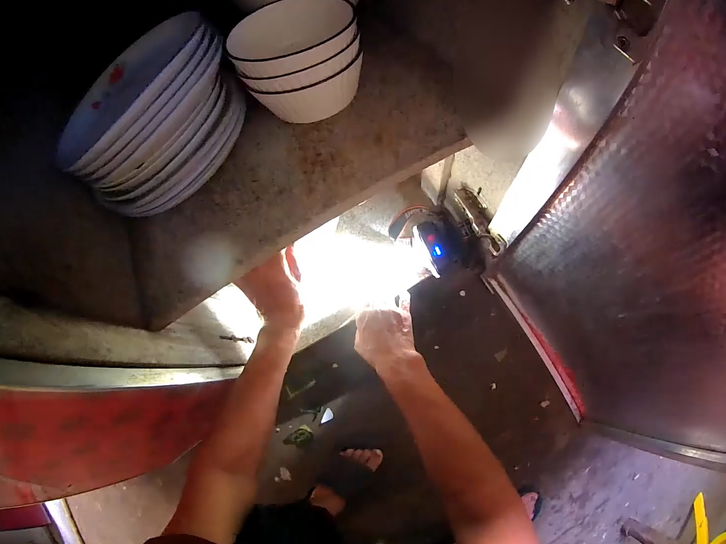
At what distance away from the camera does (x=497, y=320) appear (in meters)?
0.61

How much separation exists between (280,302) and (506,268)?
0.35 meters

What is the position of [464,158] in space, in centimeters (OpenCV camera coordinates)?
(13.9, -15.7, 38.3)

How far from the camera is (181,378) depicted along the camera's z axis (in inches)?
9.72

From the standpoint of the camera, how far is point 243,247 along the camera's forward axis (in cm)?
23.6

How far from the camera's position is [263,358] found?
359 mm

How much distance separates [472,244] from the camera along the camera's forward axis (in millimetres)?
486

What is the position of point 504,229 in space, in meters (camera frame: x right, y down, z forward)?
(0.185, -0.056, 0.366)

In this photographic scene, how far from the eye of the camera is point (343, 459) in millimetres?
540

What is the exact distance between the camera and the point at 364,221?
551 millimetres

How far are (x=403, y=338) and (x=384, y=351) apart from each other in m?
0.03

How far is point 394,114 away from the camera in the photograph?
10.03 inches

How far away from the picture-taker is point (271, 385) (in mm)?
342

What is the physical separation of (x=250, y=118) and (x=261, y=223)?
150 mm

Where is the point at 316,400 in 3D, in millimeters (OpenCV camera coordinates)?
(-100, 278, 609)
